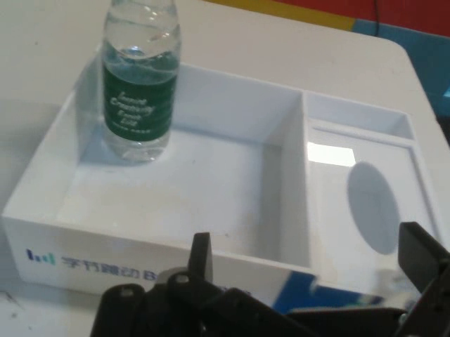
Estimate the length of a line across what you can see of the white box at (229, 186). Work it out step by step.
Real size ≈ 29.6 cm
Edges: (28, 168), (434, 206)
Size in the image = √((434 − 28)² + (206 − 168)²) = 408 px
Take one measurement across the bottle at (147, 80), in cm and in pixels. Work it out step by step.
Real size ≈ 5.7 cm
Edges: (103, 80), (176, 80)
Size in the image = 176 − 103 = 73 px
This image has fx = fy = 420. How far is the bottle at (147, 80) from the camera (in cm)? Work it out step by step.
Distance from the camera = focal length × real size / size in the image = 420 × 5.7 / 73 = 32.8 cm
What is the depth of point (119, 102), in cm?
34.5
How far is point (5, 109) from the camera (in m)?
0.419
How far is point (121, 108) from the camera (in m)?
0.348
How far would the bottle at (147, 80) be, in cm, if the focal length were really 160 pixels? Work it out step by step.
Distance from the camera = focal length × real size / size in the image = 160 × 5.7 / 73 = 12.5 cm
